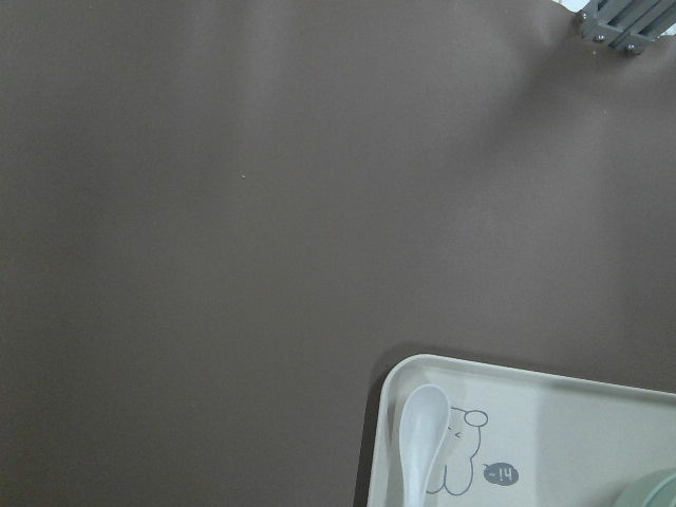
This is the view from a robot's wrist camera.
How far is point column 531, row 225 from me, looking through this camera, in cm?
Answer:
42
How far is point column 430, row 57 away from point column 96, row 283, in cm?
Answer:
34
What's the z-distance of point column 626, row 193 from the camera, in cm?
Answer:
45
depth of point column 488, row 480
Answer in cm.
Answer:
37
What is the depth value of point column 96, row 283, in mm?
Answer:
350
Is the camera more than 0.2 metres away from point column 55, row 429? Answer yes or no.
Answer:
yes
